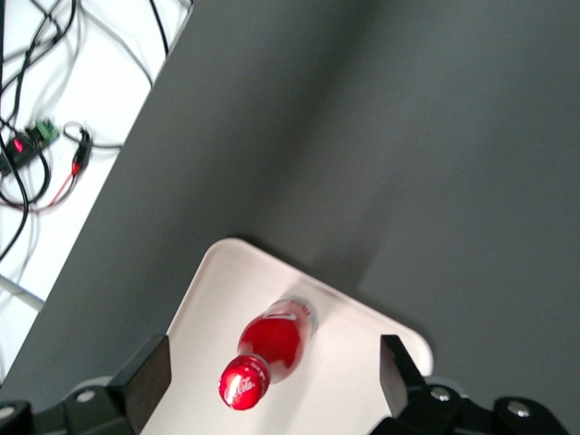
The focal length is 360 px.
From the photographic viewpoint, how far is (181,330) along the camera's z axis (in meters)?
0.41

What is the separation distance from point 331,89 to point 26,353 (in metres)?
0.48

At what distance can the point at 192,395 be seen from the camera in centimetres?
39.8

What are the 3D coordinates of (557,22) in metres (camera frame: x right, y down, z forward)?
(0.277, -0.202, 0.365)

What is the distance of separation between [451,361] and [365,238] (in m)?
0.15

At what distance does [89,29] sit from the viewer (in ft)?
1.50

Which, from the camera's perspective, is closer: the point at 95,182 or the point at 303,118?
the point at 303,118

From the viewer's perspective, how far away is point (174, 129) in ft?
1.39

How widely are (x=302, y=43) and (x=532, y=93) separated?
25.0 cm

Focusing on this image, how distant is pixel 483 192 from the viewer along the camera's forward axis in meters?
0.36

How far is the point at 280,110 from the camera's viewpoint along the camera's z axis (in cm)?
40.5

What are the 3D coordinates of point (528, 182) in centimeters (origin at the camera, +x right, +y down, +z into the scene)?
(24.4, -3.6, 35.9)

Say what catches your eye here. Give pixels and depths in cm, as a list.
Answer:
- tray (350, 384): 37.2 cm
- bottle (270, 353): 24.6 cm

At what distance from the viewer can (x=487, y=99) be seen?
371 mm

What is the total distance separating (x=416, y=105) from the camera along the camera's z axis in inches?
15.02

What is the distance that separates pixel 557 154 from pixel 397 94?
17.2cm

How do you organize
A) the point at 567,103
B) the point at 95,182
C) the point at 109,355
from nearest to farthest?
the point at 567,103
the point at 109,355
the point at 95,182

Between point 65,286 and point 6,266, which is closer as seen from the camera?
point 65,286
